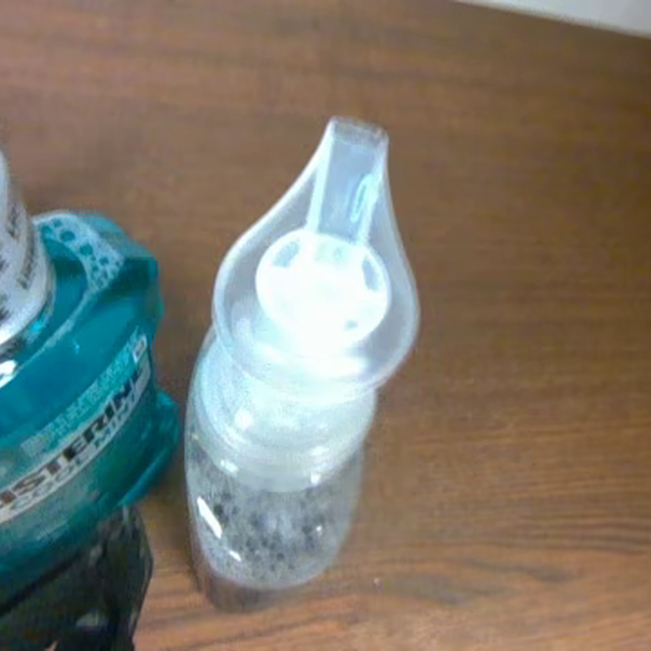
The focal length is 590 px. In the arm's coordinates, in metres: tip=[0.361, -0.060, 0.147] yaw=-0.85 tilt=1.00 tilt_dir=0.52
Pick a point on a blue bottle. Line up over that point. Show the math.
Blue bottle: pixel (8, 427)
Where the gripper would land: (287, 617)
Offset right in the picture ≈ -0.071 m
Offset up in the picture ≈ 0.020 m
Picture right, in the arm's axes = (cos(yaw), sin(yaw)) = (cos(-0.85), sin(-0.85)) = (0.660, -0.751)
Picture up, in the arm's axes = (-sin(yaw), cos(yaw)) = (0.751, 0.660)
Move = offset right × picture right + offset up × picture up = -0.071 × (0.660, -0.751) + 0.020 × (0.751, 0.660) = (-0.032, 0.067) m
Goal = tip + move = (0.361, -0.060) + (-0.032, 0.067) = (0.329, 0.007) m
Length of the move = √((-0.032)² + 0.067²) = 0.074 m
Lined up to begin with (within 0.02 m)? 0.074 ≥ 0.02, so no
